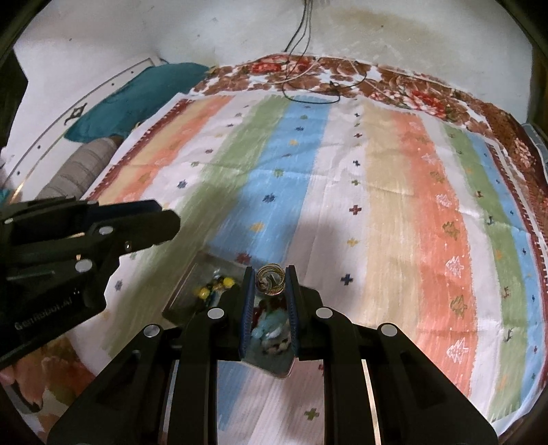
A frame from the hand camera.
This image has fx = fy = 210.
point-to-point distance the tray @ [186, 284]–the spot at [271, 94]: 64.0 centimeters
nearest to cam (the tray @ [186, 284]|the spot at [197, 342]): The spot at [197, 342]
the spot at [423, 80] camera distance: 55.7 centimeters
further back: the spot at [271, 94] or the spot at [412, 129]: The spot at [271, 94]
